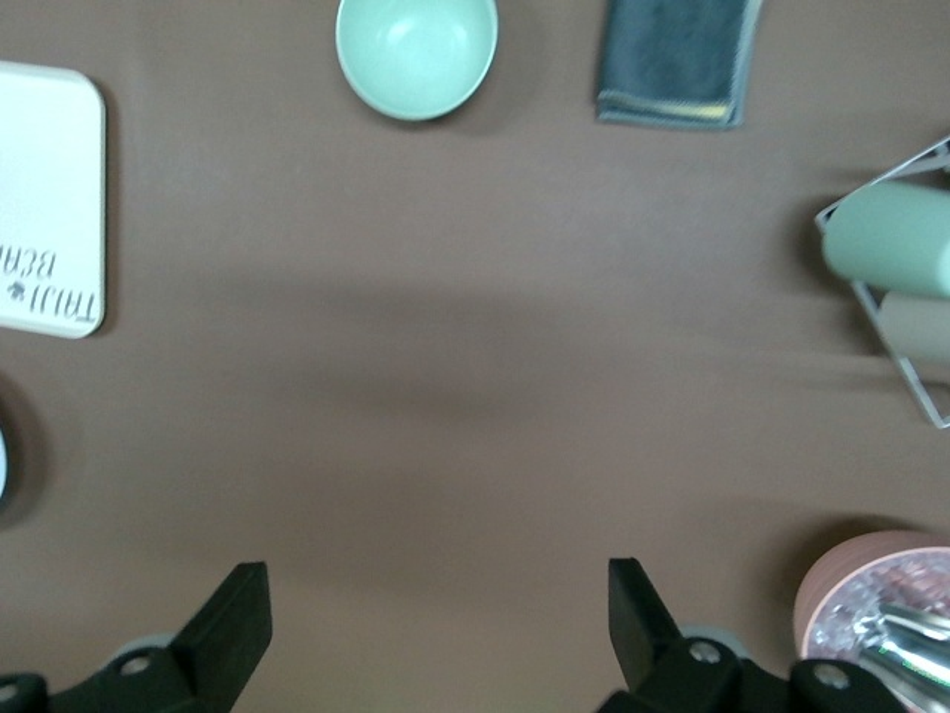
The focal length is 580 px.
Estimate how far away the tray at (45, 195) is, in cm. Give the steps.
Real size ≈ 27.4 cm
Edges: (54, 67), (54, 336)
Size in the image = 336 - 67 = 269 px
Depth = focal length · real size / size in the image = 580 · 27.4 / 269 = 59.1 cm
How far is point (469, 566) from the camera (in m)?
0.61
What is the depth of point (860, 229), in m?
0.42
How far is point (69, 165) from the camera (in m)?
0.58
